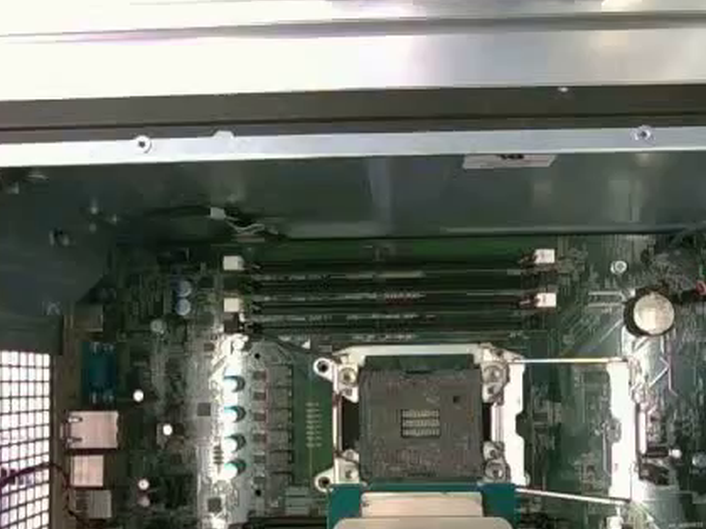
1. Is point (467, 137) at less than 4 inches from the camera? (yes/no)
no
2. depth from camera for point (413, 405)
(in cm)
31.7 centimeters
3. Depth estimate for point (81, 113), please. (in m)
0.193 meters
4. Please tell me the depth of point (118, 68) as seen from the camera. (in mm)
197 millimeters
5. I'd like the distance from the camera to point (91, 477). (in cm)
29.6 centimeters
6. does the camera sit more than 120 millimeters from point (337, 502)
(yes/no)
yes
